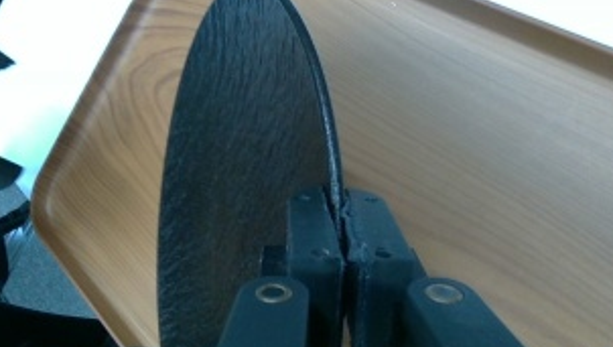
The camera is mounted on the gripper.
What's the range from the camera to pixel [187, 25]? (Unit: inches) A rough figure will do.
Somewhere near 12 in.
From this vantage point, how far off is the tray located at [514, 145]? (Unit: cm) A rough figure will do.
Approximately 20 cm.
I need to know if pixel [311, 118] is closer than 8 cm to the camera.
no
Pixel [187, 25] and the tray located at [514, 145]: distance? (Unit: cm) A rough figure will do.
Estimated: 22 cm.
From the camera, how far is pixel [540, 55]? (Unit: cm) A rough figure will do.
Roughly 20 cm.
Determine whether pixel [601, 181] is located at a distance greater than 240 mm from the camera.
no
